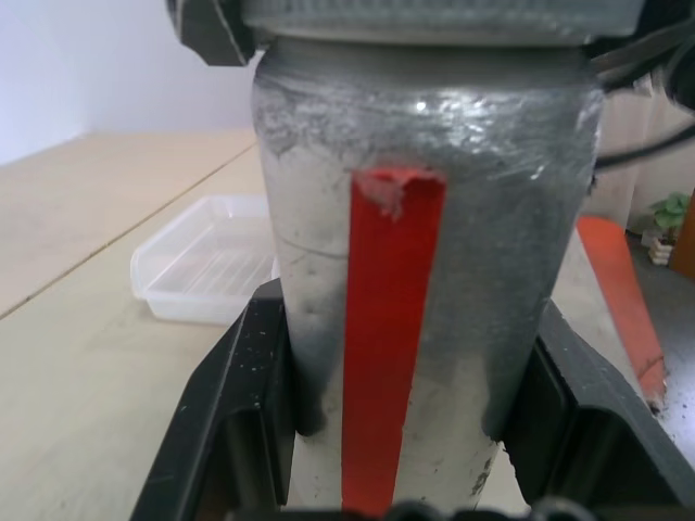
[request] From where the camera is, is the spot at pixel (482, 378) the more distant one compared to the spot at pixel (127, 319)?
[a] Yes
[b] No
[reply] b
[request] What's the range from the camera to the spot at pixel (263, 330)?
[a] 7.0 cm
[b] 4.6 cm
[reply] a
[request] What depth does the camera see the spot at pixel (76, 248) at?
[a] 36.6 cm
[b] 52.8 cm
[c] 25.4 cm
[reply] a
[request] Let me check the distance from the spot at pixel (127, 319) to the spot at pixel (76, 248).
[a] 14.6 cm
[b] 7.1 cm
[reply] a
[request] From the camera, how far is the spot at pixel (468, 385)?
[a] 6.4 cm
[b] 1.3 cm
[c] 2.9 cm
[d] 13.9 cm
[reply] a
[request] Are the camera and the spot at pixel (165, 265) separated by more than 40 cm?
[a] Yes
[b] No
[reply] b
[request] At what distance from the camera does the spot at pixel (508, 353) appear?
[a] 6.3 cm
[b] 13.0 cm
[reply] a
